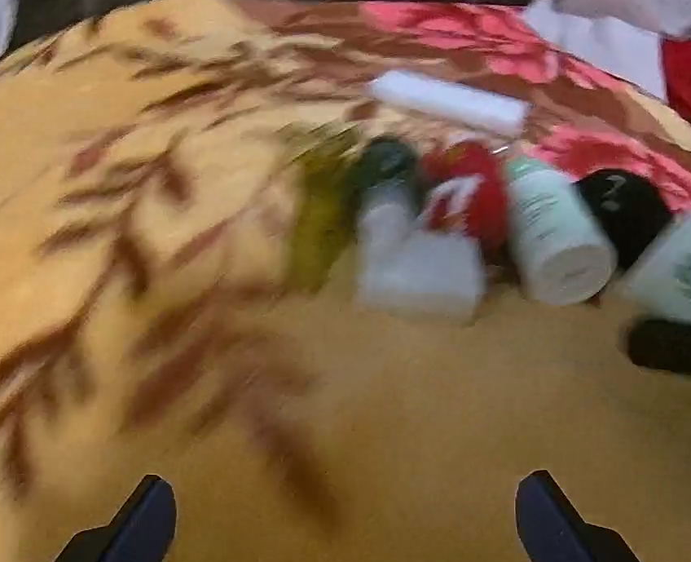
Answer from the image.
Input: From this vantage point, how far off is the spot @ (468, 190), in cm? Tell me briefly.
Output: Approximately 23.2 centimetres.
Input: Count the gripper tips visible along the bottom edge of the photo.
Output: two
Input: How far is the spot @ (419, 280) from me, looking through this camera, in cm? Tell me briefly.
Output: It's roughly 20.9 centimetres from the lens.
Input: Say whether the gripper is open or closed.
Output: The gripper is open.
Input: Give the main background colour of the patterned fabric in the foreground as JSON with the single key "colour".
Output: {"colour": "yellow"}
